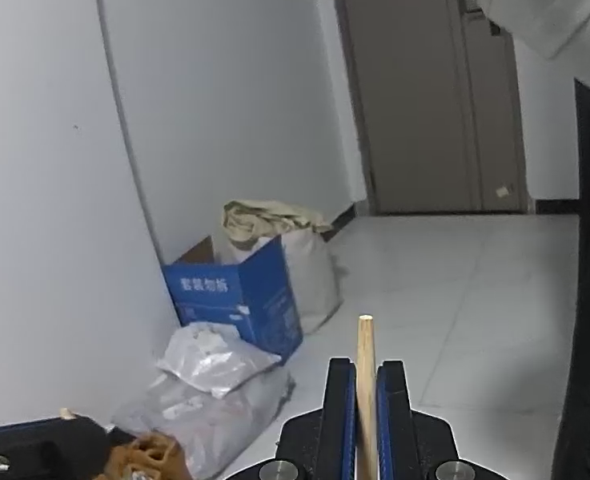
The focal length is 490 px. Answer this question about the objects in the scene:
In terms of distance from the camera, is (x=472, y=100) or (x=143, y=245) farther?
(x=472, y=100)

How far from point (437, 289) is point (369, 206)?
101.0 centimetres

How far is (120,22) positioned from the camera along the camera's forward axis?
1.292 m

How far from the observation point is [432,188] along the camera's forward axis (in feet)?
8.271

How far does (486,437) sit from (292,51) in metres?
1.795

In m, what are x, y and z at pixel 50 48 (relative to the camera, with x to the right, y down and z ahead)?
(-0.644, -0.484, 1.095)

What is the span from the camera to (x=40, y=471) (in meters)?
0.118

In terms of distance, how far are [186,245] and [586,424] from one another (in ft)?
4.509

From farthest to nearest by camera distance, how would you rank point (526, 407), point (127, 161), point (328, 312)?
point (328, 312), point (127, 161), point (526, 407)

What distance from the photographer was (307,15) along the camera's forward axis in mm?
2256

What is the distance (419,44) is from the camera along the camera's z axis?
2.237 metres

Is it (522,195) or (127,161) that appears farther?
(522,195)

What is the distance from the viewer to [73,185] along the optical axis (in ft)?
3.914

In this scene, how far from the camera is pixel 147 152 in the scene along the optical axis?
1.425 metres

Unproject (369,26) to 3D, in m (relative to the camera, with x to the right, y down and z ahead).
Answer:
(0.352, -1.089, 2.326)

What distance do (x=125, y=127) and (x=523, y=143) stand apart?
71.00 inches

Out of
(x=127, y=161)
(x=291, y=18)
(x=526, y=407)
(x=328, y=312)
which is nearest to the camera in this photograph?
(x=526, y=407)

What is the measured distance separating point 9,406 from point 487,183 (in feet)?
7.411

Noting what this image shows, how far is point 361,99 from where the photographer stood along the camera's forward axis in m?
2.512

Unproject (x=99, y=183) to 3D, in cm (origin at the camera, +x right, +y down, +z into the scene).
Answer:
(-53.6, -15.1, 126.9)

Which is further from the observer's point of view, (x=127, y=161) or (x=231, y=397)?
(x=127, y=161)

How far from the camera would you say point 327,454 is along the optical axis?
84 millimetres

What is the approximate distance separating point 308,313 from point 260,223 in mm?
345
